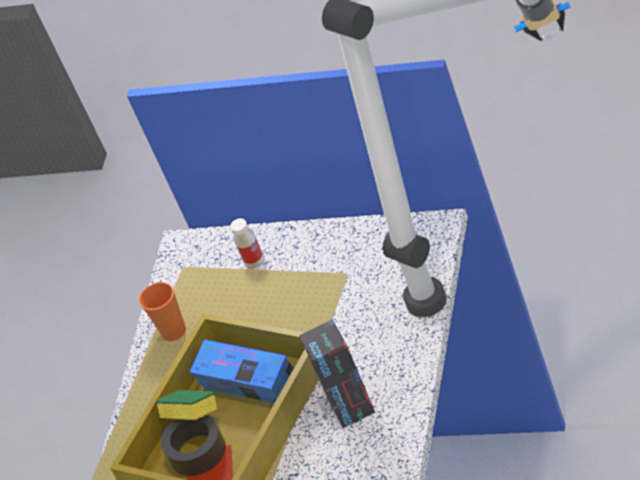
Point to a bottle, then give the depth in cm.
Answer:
(247, 244), 447.3 cm

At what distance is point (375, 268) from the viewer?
14.526 feet

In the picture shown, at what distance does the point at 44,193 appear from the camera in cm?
621.7

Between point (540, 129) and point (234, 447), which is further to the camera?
point (540, 129)

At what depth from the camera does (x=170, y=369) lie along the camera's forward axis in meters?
4.292

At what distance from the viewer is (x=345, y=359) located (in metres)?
4.061

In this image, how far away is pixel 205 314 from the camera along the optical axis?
4.365m

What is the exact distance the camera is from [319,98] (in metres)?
4.474

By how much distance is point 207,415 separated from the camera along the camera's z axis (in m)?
4.214

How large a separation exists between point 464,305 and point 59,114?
163.3cm

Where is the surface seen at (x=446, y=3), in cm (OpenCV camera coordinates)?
(22.2, -41.5, 398.4)

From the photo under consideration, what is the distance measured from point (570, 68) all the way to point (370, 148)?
79.72 inches

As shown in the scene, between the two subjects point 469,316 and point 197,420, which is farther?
point 469,316

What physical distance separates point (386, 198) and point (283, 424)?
1.508ft

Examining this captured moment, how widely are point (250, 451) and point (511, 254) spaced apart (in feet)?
5.335

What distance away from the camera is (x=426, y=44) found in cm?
618.9

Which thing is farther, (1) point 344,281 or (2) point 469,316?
(2) point 469,316

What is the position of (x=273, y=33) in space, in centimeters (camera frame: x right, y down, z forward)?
(-13.1, -58.3, 640.5)
